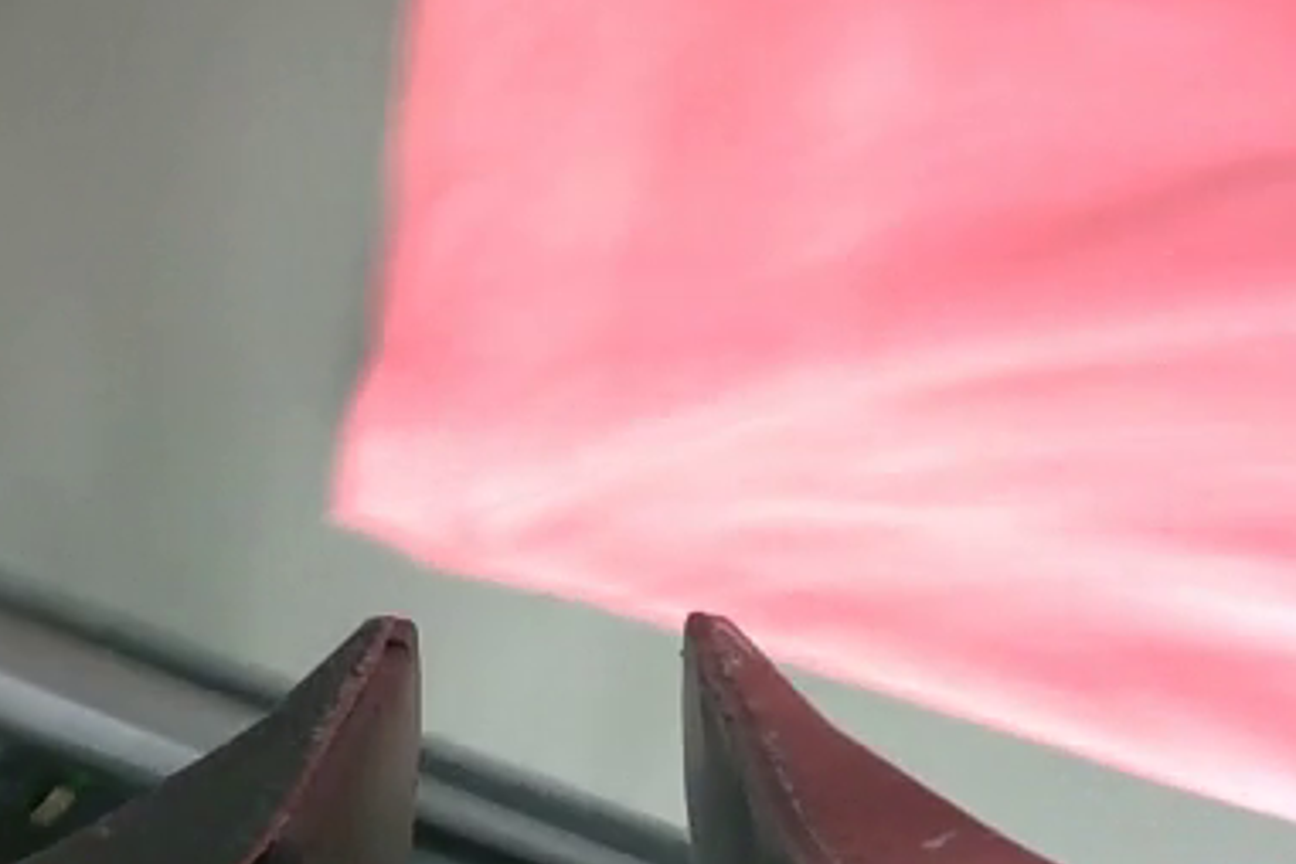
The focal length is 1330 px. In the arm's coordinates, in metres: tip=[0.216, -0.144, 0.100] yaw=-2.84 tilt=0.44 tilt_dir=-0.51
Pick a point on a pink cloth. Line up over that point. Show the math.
Pink cloth: at (1001, 233)
Where the gripper would land: (720, 312)
Gap right in the image ~ 0.042 m
Gap up in the image ~ 0.020 m
Image right, in the arm's axes = (cos(yaw), sin(yaw)) = (cos(-2.84), sin(-2.84)) = (-0.955, -0.297)
Image up, in the arm's axes = (-sin(yaw), cos(yaw)) = (0.297, -0.955)
Move = gap right * image right + gap up * image up = 0.042 * (-0.955, -0.297) + 0.020 * (0.297, -0.955) = (-0.034, -0.032) m
New position = tip + move = (0.216, -0.144) + (-0.034, -0.032) = (0.182, -0.176) m
Length of the move = sqrt((-0.034)**2 + (-0.032)**2) = 0.047 m
Already lined up (within 0.02 m)? 0.047 >= 0.02, so no
